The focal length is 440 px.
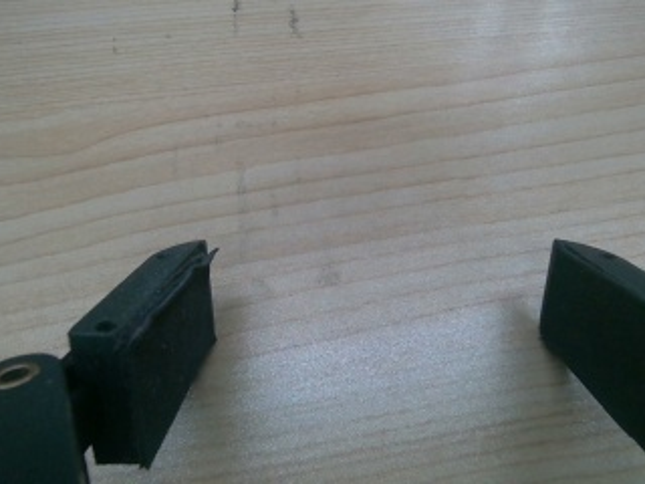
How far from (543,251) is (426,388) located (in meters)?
0.050

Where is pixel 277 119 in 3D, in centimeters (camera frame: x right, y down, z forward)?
(-1.4, -3.9, 13.9)

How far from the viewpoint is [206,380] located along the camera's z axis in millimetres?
104

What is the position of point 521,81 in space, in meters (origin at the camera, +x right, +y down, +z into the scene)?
(0.066, -0.053, 0.143)

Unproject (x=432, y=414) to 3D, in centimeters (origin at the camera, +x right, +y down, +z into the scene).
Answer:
(2.5, 3.9, 9.9)

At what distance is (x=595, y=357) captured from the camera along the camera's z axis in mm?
78

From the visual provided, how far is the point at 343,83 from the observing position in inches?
5.71

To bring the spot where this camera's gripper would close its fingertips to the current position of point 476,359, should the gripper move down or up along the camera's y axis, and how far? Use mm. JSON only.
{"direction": "down", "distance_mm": 21}

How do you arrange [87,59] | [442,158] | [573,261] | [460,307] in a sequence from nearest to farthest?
[573,261] → [460,307] → [442,158] → [87,59]

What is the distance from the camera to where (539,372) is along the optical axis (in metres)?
0.103

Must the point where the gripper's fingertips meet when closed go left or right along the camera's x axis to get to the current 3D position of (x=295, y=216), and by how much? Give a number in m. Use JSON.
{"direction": "left", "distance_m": 0.019}

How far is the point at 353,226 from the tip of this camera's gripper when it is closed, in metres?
0.015

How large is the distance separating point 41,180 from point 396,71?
4.59 inches

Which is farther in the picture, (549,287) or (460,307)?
(460,307)

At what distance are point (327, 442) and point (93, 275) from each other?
0.074m

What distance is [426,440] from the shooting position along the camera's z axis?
97 mm

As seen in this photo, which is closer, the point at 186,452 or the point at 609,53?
the point at 186,452

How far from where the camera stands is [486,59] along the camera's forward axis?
14.8 centimetres

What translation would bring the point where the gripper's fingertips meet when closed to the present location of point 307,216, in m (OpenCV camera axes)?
(-0.016, -0.015, 0.010)

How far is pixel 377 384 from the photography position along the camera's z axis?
0.103m

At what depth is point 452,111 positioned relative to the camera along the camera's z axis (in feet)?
0.455

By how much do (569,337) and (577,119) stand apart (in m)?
0.083

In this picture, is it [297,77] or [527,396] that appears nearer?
[527,396]

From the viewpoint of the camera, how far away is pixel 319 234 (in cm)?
12.0

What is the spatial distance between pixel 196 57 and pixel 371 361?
0.119 meters

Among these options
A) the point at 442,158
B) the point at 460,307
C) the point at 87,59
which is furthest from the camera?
the point at 87,59

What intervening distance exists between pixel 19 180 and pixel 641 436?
16.3 centimetres
